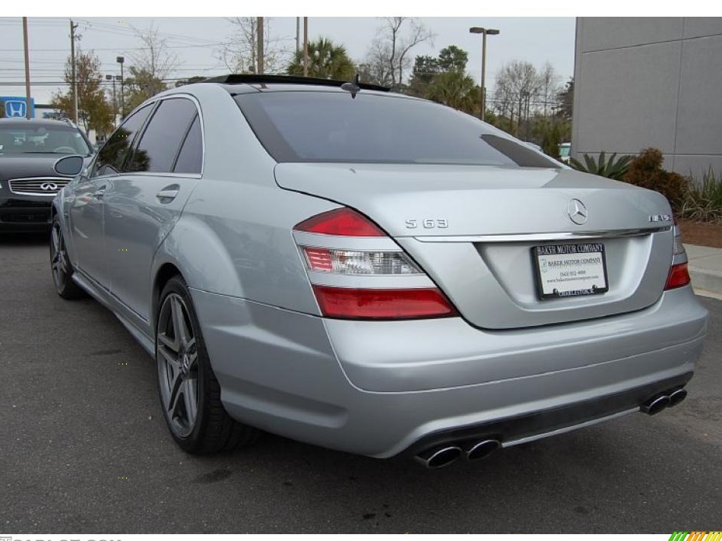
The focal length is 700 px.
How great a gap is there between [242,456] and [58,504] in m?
0.75

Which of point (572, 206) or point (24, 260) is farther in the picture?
point (24, 260)

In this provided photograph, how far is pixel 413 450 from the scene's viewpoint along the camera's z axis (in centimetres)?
216

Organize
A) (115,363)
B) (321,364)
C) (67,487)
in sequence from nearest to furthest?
(321,364)
(67,487)
(115,363)

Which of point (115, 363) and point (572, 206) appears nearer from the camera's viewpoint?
point (572, 206)

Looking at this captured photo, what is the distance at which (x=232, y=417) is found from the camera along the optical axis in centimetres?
272

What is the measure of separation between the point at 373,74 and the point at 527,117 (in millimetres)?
17937

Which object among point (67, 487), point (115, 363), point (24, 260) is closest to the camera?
point (67, 487)

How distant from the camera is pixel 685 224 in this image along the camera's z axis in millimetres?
10275

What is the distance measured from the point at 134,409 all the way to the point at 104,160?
6.20ft

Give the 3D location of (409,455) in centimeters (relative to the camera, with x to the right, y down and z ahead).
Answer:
(15, 58, 218)

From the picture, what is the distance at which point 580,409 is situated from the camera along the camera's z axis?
2354 mm

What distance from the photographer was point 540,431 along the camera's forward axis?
7.59 ft

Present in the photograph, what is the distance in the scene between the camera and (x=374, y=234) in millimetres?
2153

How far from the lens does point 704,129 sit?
11888 mm

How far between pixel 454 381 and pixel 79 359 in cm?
301

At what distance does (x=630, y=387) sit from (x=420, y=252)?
950mm

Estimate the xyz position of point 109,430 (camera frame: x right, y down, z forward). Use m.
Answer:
(-1.17, 0.75, 3.25)

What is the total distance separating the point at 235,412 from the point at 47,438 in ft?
3.78

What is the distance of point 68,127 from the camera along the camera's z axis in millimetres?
10637

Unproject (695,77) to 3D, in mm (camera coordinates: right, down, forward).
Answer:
(5672, -3271, 11971)

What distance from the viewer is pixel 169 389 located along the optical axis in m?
3.16

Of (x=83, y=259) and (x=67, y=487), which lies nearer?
(x=67, y=487)
